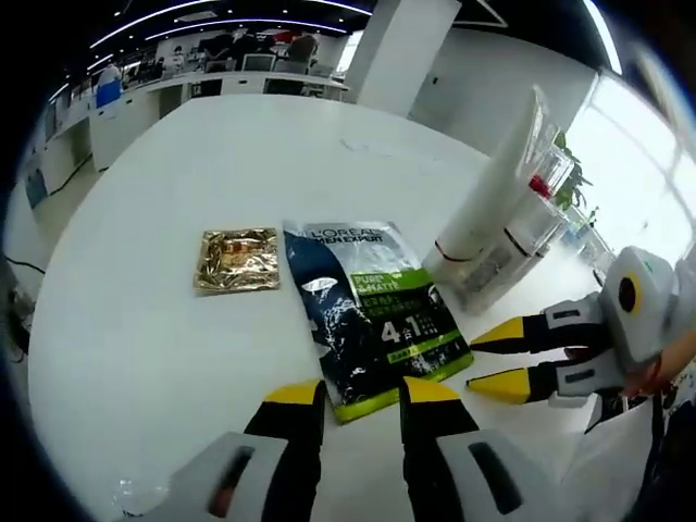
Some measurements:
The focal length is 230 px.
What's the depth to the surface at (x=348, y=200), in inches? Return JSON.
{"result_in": 9.7}

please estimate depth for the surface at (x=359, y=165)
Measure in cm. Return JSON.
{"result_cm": 32.0}

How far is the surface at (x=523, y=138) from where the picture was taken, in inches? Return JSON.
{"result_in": 4.0}

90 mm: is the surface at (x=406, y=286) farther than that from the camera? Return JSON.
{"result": true}

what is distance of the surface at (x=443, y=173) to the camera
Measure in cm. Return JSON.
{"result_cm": 43.5}

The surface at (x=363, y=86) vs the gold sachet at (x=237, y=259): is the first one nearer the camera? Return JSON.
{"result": false}

